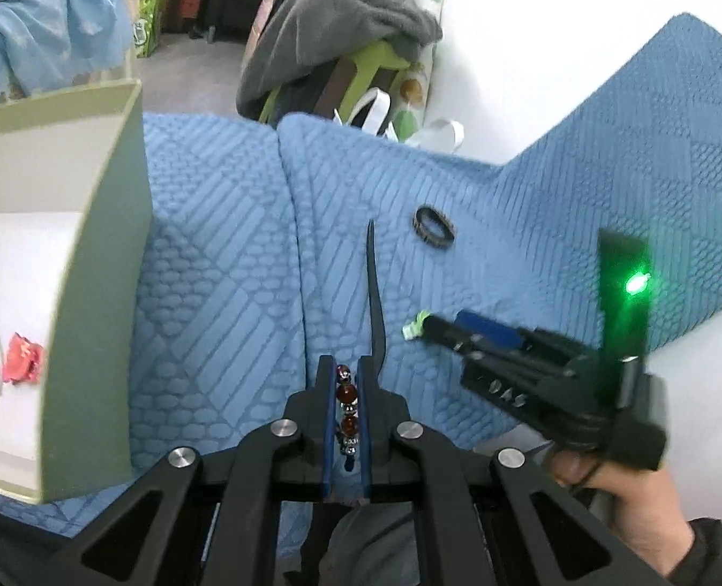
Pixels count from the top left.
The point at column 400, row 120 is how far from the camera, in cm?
78.1
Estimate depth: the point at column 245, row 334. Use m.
0.194
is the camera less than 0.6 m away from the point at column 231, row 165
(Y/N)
Y.
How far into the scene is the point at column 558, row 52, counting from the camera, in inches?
16.5
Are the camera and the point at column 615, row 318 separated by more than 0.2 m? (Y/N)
N.
